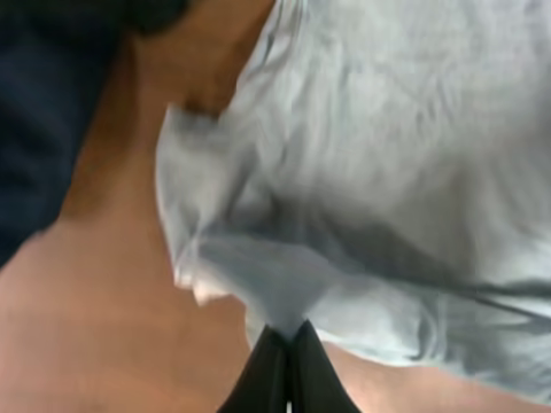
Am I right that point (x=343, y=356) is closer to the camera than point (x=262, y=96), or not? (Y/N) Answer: N
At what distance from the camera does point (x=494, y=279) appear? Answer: 324 millimeters
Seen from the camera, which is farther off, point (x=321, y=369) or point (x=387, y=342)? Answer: point (x=387, y=342)
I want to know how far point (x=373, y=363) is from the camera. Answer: 319 millimeters
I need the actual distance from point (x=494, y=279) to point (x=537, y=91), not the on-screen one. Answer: 166 millimeters
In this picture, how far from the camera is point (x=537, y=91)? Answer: 300 millimeters
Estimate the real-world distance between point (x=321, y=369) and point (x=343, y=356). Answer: 269 millimeters
